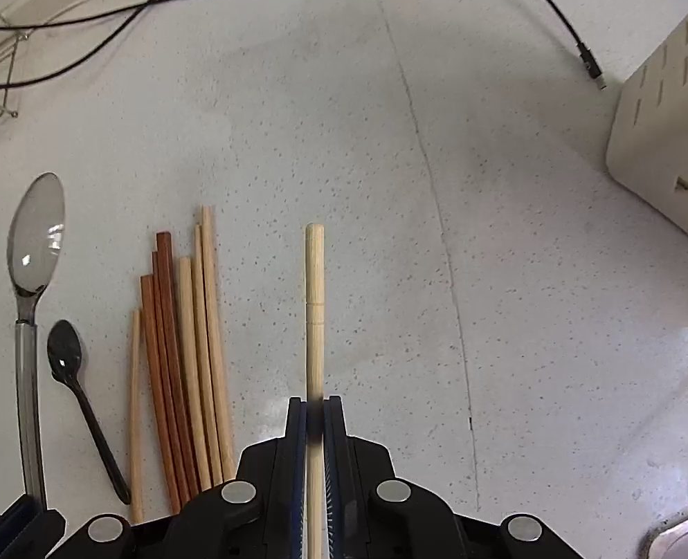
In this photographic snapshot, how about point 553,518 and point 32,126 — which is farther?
point 32,126

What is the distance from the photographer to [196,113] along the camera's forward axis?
23.4 cm

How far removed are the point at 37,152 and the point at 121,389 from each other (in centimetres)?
19.2

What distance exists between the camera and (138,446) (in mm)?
222

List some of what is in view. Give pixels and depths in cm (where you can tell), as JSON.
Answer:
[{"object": "single pale chopstick", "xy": [313, 313], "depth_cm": 12.0}, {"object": "grey spoon", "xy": [33, 299]}, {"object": "black spoon", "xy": [84, 395], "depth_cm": 22.7}]

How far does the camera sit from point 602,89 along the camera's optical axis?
207 millimetres

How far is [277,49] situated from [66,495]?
33.4cm

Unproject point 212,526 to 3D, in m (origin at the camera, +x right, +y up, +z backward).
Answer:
(-0.023, -0.044, -0.064)

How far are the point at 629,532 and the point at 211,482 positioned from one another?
0.261 metres

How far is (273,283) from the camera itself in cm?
22.0

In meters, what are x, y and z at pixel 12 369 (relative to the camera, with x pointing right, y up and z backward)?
(-0.243, -0.063, -0.239)

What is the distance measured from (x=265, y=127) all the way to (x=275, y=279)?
0.087m

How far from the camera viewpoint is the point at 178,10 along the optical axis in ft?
0.800

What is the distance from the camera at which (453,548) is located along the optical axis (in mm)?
60

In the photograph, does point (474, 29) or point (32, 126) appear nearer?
point (474, 29)

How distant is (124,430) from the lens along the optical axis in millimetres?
224

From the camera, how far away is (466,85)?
8.52 inches

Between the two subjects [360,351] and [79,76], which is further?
[79,76]
